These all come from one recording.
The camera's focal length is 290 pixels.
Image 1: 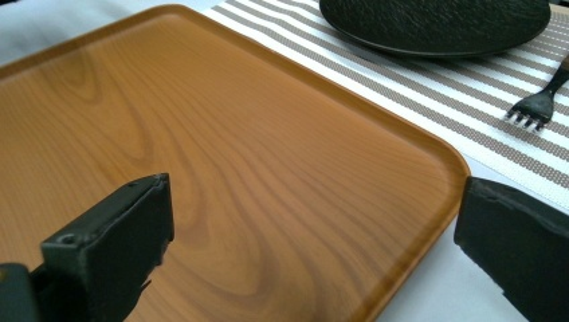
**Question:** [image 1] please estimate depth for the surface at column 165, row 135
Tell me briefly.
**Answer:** Depth: 22.0 centimeters.

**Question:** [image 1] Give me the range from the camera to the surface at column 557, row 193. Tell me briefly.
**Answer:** 17.0 centimeters, roughly.

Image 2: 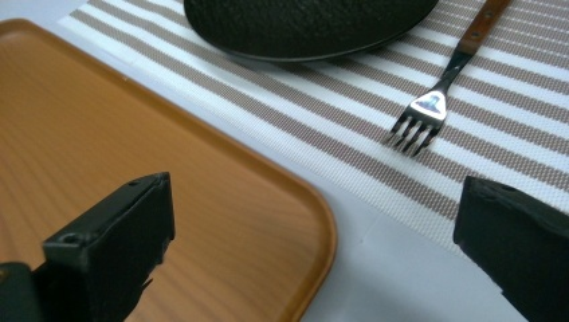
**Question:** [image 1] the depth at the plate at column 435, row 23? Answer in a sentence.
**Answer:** It's about 28.9 centimeters away.

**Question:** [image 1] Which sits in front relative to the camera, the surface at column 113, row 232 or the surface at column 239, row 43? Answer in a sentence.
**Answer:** The surface at column 113, row 232 is closer to the camera.

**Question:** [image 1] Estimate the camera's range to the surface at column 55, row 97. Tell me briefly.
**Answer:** Roughly 26.2 centimeters.

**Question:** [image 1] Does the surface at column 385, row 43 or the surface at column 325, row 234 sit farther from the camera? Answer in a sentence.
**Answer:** The surface at column 385, row 43 is the farther one.

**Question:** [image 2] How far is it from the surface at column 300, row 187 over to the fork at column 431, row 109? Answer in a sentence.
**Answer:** I get 9.8 centimeters.

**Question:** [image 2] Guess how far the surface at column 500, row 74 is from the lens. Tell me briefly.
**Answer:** 19.1 centimeters from the camera.

